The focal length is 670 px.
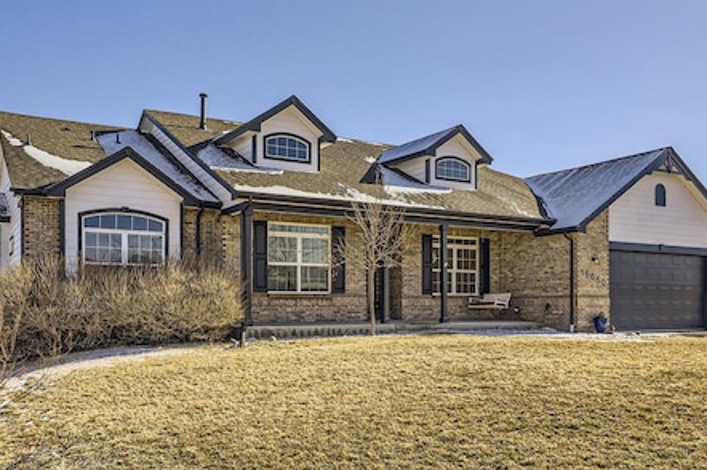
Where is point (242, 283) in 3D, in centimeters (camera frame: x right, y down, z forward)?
(-259, 113, 1576)

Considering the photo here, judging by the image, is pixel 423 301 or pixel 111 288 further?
pixel 423 301

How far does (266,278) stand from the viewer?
17.3m

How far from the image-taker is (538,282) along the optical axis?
20507mm

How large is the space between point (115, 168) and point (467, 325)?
33.1 feet

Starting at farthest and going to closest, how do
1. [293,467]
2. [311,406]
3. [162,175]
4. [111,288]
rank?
1. [162,175]
2. [111,288]
3. [311,406]
4. [293,467]

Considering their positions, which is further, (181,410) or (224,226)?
(224,226)

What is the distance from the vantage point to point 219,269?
16144 millimetres

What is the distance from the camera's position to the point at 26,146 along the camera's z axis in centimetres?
1659

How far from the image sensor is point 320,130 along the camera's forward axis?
19.1 meters

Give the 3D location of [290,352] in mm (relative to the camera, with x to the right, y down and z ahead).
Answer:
(-1152, 2134, 12374)

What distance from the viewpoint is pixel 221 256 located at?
16.7 m

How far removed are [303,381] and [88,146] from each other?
1129 centimetres

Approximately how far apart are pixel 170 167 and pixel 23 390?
32.0 feet

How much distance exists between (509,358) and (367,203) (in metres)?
7.39

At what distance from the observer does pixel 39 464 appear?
6853 millimetres

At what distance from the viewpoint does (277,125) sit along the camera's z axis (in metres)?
18.8

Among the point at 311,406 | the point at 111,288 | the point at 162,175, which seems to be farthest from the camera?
the point at 162,175

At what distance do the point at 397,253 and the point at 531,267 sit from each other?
488cm

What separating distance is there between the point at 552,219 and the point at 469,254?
2736 millimetres

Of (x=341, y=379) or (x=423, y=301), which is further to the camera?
(x=423, y=301)

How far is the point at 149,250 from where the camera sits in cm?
1581

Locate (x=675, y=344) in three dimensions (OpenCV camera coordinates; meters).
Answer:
(6.70, 2.27, 14.18)
